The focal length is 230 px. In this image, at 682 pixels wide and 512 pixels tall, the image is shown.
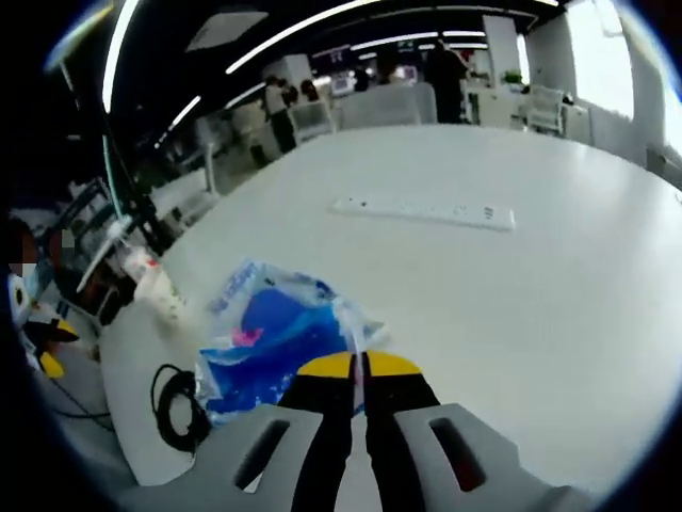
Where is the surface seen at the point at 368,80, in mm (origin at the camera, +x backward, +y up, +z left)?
(-2527, 2398, -237)

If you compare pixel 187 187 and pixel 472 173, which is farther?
pixel 187 187

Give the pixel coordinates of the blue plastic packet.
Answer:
(272, 341)

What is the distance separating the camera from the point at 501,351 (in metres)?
0.15

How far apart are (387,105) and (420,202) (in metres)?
0.72

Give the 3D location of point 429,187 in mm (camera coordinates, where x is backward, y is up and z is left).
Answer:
(-363, 109, -135)

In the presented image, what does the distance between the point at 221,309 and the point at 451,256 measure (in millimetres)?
291

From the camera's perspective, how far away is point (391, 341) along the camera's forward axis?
186 mm

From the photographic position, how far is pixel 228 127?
11.321 feet

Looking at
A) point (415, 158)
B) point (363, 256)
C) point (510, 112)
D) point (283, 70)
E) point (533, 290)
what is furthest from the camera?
point (283, 70)

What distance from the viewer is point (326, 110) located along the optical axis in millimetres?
2215

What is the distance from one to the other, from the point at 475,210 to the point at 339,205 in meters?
0.22

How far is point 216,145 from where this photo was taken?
3632 millimetres

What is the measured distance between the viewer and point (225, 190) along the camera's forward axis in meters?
3.21

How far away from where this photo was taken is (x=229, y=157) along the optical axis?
377.3 cm

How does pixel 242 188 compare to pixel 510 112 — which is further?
pixel 510 112

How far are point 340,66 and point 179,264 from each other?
3.38 metres

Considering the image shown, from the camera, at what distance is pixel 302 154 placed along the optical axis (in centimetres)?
75.6
